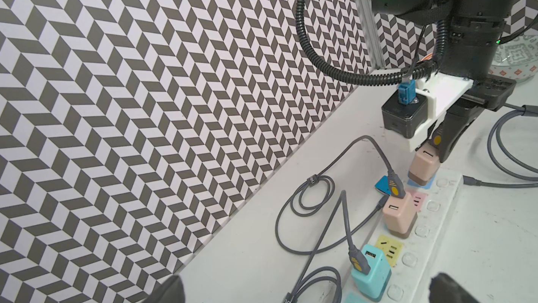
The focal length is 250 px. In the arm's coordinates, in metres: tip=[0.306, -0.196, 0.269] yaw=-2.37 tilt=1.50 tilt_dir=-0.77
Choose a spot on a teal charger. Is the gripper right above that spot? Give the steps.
Teal charger: at (371, 276)
Going straight down, the gripper lands: below the picture
Gap right in the picture ≈ 0.003 m
Gap up in the picture ≈ 0.113 m
Picture right, in the arm's axes = (cos(yaw), sin(yaw)) = (cos(-2.37), sin(-2.37)) = (-0.717, -0.697)
Picture up, in the arm's axes = (-sin(yaw), cos(yaw)) = (0.697, -0.717)
Move = gap right × picture right + gap up × picture up = 0.003 × (-0.717, -0.697) + 0.113 × (0.697, -0.717) = (0.077, -0.083) m
New position = tip + move = (0.306, -0.196) + (0.077, -0.083) = (0.383, -0.279) m
Length of the move = √(0.077² + (-0.083)²) = 0.113 m
Lined up (within 0.02 m)? 0.113 ≥ 0.02, so no
